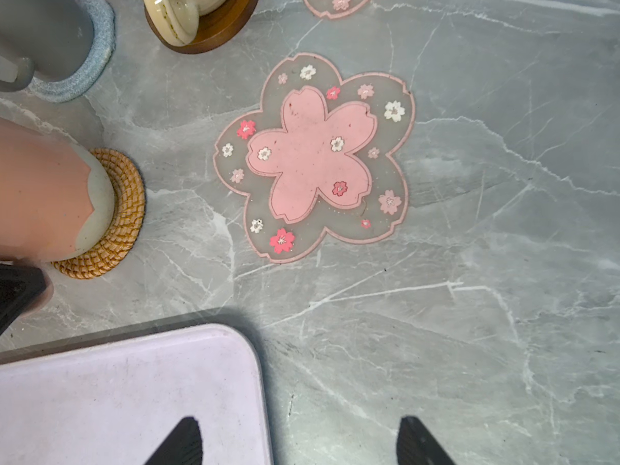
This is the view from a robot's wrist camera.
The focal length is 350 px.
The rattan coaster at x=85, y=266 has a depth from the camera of 28.4cm.
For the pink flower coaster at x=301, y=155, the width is 14.5cm.
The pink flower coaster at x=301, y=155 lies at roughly 26.1cm from the camera.
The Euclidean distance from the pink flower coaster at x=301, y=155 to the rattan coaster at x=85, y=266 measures 19.6cm.
